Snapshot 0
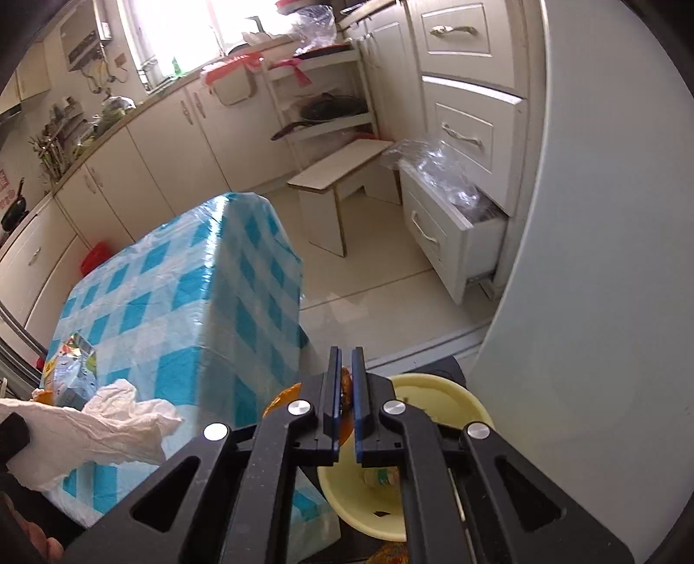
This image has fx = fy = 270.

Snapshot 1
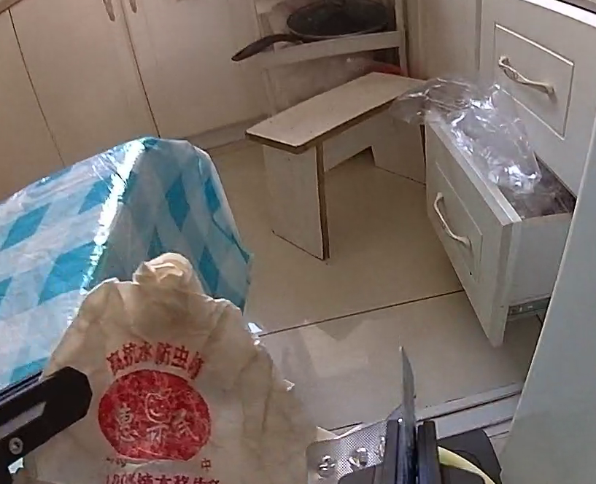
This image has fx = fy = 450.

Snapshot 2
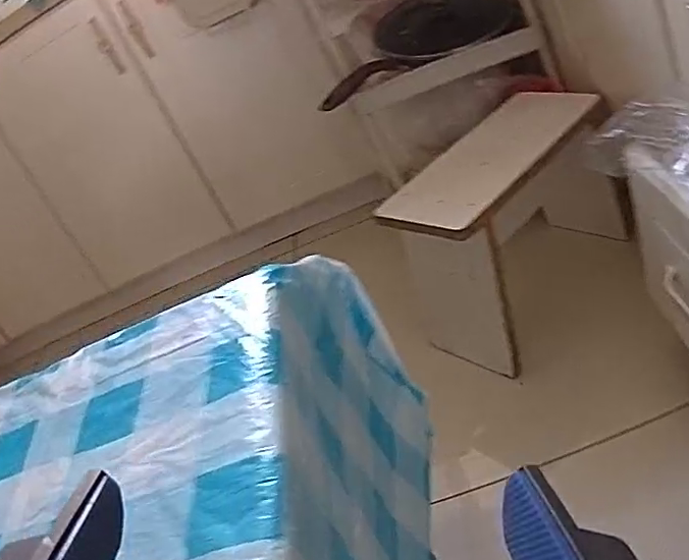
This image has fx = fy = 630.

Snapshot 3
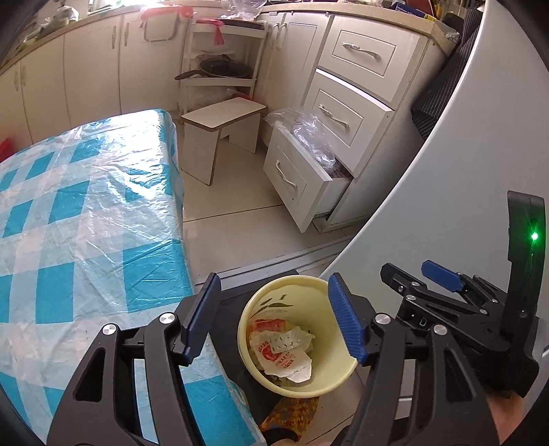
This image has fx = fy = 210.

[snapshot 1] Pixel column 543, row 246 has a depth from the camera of 48.2 cm.
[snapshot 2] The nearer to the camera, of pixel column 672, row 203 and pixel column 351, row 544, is pixel column 351, row 544.
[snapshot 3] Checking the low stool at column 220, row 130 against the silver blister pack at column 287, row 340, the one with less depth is the silver blister pack.
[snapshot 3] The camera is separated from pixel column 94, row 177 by 18.6 cm.
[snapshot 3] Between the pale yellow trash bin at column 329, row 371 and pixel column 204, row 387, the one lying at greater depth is the pale yellow trash bin at column 329, row 371.
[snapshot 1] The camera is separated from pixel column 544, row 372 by 29.2 cm.
